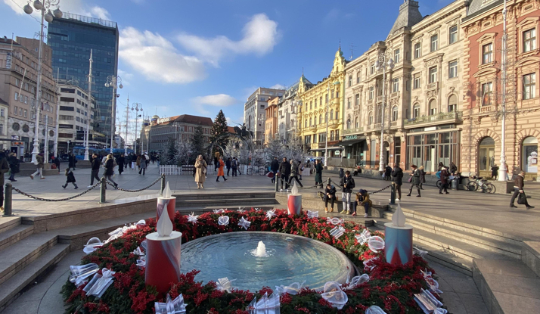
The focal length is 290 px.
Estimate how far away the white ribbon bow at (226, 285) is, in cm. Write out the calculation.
Endpoints: (215, 284), (232, 287)
Actual size ~ 22.9 cm
Apparent size = sqrt((232 - 215)**2 + (287 - 284)**2) = 17 px
Distance = focal length * actual size / apparent size = 290 * 22.9 / 17 = 390.6 cm
